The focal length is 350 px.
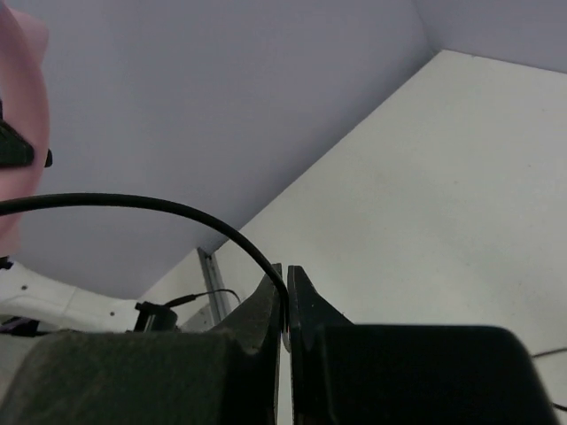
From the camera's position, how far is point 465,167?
554 mm

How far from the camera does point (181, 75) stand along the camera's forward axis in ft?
2.175

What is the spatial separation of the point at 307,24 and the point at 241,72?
0.162 metres

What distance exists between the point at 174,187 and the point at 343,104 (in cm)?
42.7

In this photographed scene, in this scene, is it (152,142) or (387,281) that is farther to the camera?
(152,142)

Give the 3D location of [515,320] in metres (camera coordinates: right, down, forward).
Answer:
(0.260, 0.121, 0.394)

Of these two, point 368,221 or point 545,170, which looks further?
point 368,221

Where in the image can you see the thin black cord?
(178, 210)

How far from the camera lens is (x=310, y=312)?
0.299 feet

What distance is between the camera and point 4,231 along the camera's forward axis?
23.3 centimetres

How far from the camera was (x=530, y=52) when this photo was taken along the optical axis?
22.88 inches

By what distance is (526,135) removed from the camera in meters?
0.523

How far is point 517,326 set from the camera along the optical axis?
1.281ft

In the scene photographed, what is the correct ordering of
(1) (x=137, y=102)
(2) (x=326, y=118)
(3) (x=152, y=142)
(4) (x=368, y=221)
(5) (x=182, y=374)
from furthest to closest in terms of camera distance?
(2) (x=326, y=118) > (3) (x=152, y=142) > (1) (x=137, y=102) > (4) (x=368, y=221) > (5) (x=182, y=374)

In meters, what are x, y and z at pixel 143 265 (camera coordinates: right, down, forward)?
(-0.353, 0.123, 0.852)

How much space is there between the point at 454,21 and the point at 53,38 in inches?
28.84

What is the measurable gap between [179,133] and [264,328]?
2.301ft

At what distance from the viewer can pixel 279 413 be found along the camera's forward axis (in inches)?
3.15
